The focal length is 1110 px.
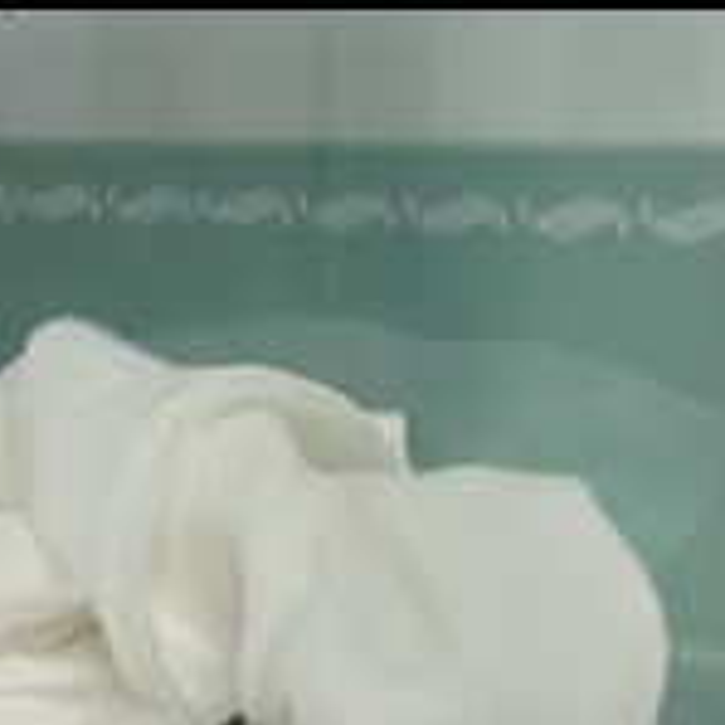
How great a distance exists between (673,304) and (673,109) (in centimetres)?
5.4

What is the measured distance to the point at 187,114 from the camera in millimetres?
372

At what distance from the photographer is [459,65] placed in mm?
343

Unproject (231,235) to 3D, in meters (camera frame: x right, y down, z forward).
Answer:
(-0.043, -0.041, 0.368)

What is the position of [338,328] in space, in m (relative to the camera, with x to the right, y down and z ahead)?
(-0.008, -0.011, 0.358)

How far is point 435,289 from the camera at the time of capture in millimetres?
347

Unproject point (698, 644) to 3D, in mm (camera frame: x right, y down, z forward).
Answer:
(98, 83, 325)

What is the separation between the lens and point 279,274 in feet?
1.192

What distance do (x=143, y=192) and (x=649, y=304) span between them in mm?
168

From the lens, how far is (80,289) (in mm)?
387

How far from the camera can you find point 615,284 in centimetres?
33.1

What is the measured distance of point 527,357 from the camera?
0.339 m

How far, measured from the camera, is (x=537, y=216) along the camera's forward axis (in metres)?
0.337

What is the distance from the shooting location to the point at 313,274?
360 millimetres

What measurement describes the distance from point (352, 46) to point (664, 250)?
0.113m

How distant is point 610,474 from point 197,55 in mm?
186

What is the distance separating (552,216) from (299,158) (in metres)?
0.082
